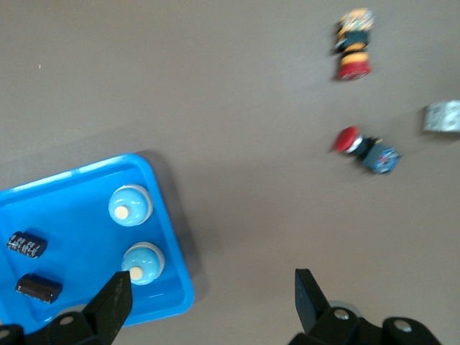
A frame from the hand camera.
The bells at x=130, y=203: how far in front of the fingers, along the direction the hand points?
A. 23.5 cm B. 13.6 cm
A
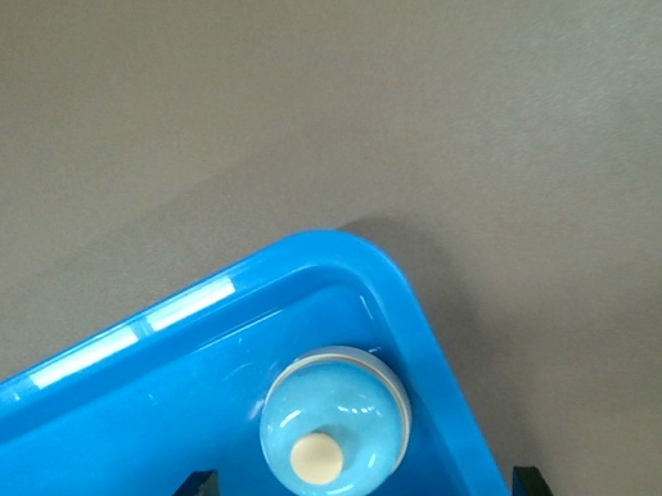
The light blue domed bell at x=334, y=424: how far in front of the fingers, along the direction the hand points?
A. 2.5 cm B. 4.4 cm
A
